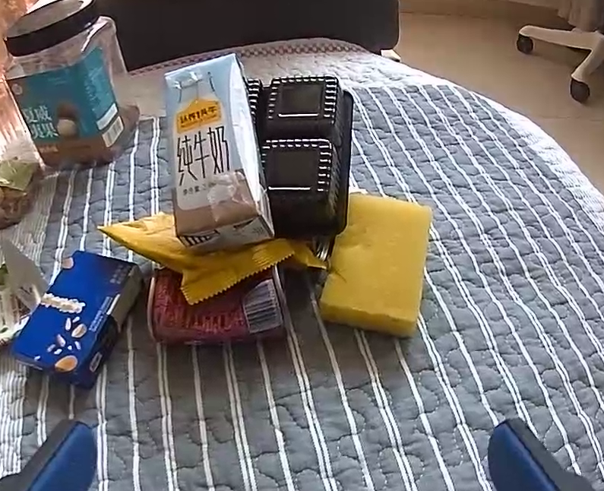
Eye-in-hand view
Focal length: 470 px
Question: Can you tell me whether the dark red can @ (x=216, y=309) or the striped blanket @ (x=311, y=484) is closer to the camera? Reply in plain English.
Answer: That would be the striped blanket.

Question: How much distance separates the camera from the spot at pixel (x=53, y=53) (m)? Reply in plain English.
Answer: 0.336 metres from the camera.

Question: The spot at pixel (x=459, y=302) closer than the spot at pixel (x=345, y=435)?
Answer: no

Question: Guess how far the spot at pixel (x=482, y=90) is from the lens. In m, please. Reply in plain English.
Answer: Close to 1.134 metres.

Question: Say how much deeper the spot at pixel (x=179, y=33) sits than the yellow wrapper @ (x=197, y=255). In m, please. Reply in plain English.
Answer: 0.308 metres behind.

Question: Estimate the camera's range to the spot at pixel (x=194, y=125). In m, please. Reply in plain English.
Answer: I'd say 0.259 metres.

